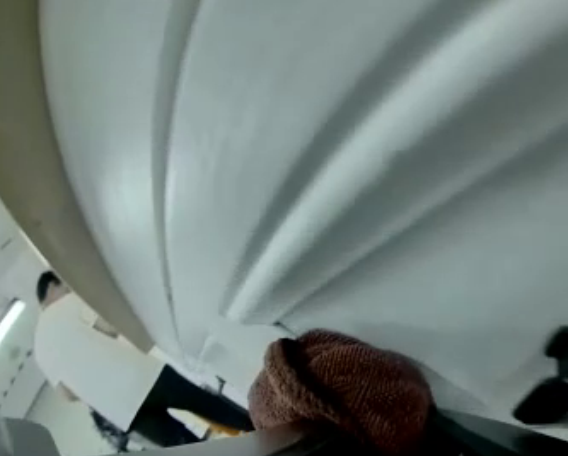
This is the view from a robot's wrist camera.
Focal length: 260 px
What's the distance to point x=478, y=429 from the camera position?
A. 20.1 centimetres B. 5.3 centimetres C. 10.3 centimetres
B
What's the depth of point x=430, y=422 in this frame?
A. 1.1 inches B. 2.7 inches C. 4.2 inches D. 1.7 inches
B
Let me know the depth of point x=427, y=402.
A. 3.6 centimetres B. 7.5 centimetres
B
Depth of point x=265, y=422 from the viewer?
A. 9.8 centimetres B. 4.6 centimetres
A
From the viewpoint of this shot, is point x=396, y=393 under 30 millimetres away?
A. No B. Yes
A
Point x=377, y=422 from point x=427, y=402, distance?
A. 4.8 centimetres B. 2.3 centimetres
B
